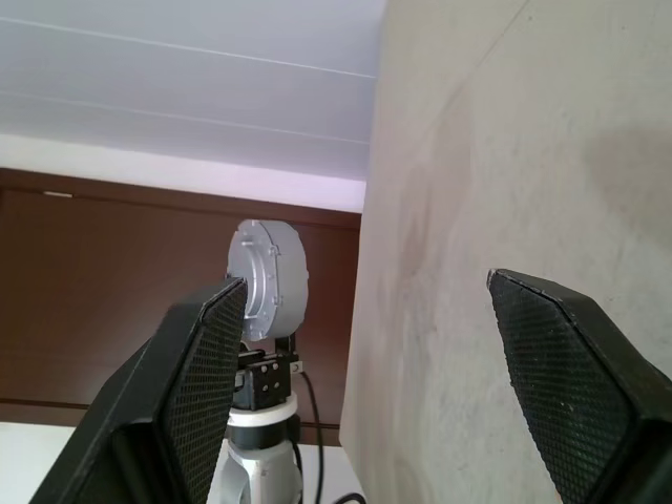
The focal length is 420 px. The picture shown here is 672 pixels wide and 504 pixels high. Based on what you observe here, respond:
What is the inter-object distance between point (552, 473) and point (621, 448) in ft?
0.071

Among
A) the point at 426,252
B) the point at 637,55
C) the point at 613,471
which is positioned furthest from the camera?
the point at 426,252

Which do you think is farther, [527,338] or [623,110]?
[623,110]

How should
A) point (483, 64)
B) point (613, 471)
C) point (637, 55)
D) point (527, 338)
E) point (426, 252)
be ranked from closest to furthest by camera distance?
point (613, 471)
point (527, 338)
point (637, 55)
point (483, 64)
point (426, 252)

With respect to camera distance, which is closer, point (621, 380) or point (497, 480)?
point (621, 380)

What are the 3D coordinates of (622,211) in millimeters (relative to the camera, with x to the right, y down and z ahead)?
(105, -14, 147)

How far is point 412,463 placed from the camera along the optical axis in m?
0.353

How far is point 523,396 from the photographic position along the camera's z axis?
0.089 m

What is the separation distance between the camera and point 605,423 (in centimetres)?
6.3

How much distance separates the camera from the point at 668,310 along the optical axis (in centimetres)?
12.4

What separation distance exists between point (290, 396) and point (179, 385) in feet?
0.953

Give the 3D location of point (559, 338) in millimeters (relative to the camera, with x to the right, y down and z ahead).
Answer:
(41, 16, 75)

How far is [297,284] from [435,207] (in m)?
0.142

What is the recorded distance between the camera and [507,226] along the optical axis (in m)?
0.228

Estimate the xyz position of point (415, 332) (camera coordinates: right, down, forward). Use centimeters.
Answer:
(7.8, 7.4, 37.9)

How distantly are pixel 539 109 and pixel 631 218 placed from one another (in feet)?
0.294

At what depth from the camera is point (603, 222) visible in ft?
0.513

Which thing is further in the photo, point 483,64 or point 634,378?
point 483,64

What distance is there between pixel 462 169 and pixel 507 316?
225 mm

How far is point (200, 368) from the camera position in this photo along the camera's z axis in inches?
2.78

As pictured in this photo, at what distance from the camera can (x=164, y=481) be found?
0.061 meters

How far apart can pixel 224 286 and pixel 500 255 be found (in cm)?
18.5

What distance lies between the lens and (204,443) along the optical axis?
0.073 m
